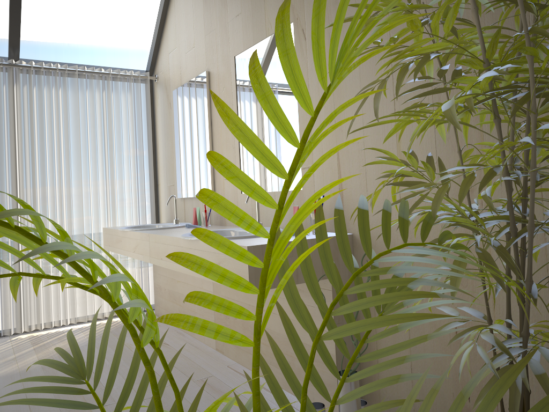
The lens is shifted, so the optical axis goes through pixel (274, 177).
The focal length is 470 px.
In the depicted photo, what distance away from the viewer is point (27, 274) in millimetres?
561

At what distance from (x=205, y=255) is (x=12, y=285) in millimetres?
1521

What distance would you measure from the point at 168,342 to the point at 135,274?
1007 mm

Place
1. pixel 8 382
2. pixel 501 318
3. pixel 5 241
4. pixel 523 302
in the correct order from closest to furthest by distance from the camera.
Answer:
pixel 523 302, pixel 501 318, pixel 8 382, pixel 5 241

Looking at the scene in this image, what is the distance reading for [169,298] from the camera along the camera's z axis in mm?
3716

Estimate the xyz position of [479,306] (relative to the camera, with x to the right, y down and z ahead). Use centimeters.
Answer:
(68, 43, 157)

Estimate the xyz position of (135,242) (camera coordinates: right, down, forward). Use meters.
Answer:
(-0.90, 0.42, 3.07)

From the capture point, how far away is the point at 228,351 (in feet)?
9.39

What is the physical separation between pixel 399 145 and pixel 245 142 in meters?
1.58

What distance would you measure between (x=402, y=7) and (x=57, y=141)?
3.48m

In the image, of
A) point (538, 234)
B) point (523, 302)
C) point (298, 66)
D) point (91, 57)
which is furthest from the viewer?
point (91, 57)

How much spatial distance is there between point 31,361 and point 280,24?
10.9 feet

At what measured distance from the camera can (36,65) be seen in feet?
12.2

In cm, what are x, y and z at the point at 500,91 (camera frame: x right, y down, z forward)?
(44, -17, 92)

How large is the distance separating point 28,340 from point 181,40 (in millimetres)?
2515

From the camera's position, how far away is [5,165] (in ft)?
11.6

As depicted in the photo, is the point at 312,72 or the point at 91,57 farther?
the point at 91,57

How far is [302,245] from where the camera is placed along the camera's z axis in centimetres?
63

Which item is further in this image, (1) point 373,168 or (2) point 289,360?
(2) point 289,360

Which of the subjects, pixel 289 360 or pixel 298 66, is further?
pixel 289 360

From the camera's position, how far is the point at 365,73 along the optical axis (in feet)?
6.55

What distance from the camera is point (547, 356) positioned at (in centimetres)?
76

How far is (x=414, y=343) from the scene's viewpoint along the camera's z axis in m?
0.60
